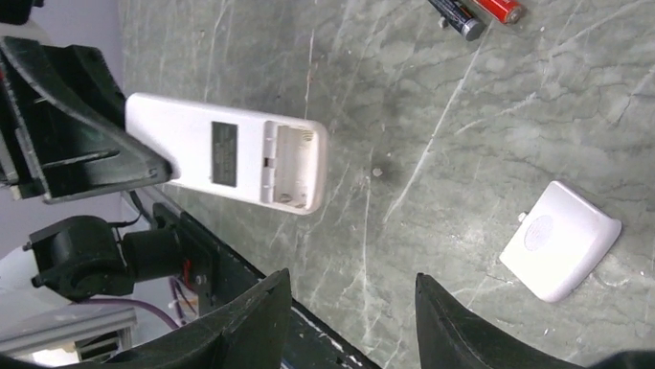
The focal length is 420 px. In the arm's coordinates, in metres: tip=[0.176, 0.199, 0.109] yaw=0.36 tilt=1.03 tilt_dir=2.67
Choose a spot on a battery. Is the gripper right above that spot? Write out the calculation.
Battery: at (468, 21)
Where the gripper would land: (499, 241)
Error right in the picture ~ -0.016 m
Error up in the picture ~ 0.107 m
Picture right, in the arm's axes = (cos(yaw), sin(yaw)) = (cos(0.36), sin(0.36)) = (0.936, 0.352)
Picture up, in the arm's axes = (-sin(yaw), cos(yaw)) = (-0.352, 0.936)
Move = error right * picture right + error up * picture up = -0.016 * (0.936, 0.352) + 0.107 * (-0.352, 0.936) = (-0.053, 0.095) m
Target = tip + move = (0.176, 0.199) + (-0.053, 0.095) = (0.123, 0.294) m
Distance to move = sqrt((-0.053)**2 + 0.095**2) = 0.109 m
Lined up (within 0.02 m)? 0.109 >= 0.02, so no
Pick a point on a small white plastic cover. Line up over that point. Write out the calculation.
Small white plastic cover: at (567, 235)
Where the gripper would land: (499, 241)
Error right in the picture ~ 0.035 m
Error up in the picture ~ 0.009 m
Picture right, in the arm's axes = (cos(yaw), sin(yaw)) = (cos(0.36), sin(0.36)) = (0.936, 0.352)
Picture up, in the arm's axes = (-sin(yaw), cos(yaw)) = (-0.352, 0.936)
Move = error right * picture right + error up * picture up = 0.035 * (0.936, 0.352) + 0.009 * (-0.352, 0.936) = (0.030, 0.021) m
Target = tip + move = (0.176, 0.199) + (0.030, 0.021) = (0.206, 0.220) m
Distance to move = sqrt(0.030**2 + 0.021**2) = 0.037 m
Lined up to begin with (within 0.02 m)? 0.037 >= 0.02, so no
